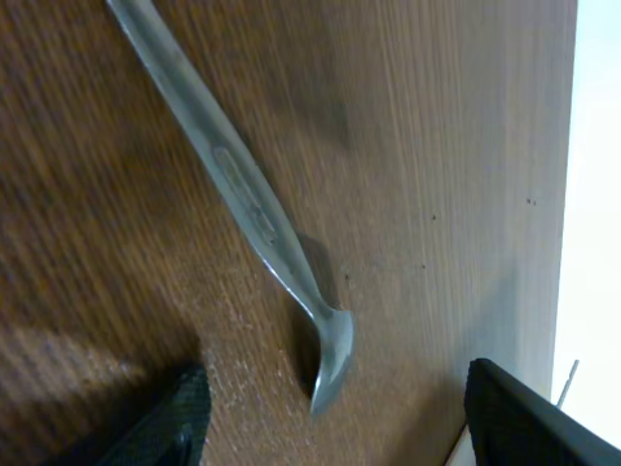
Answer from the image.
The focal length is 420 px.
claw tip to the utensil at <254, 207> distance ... 4 centimeters.
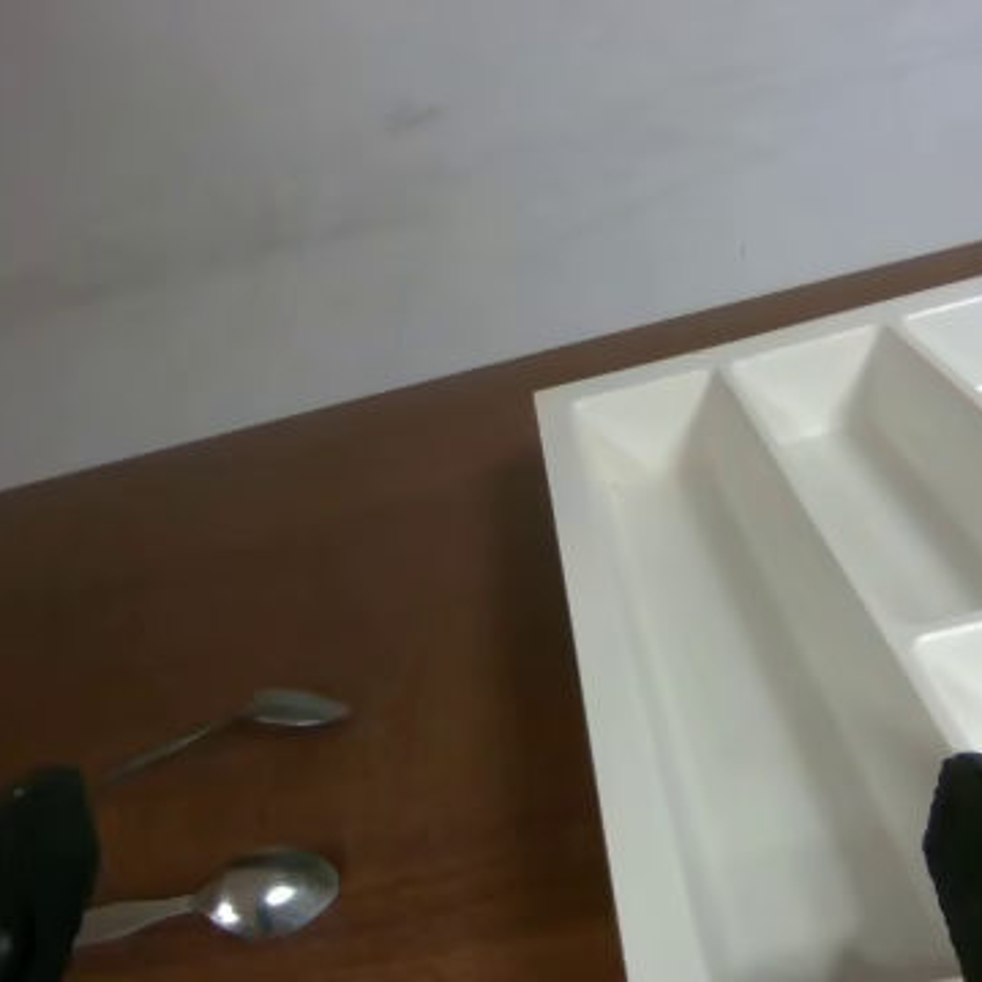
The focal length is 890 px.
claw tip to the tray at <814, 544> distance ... 24 centimeters.
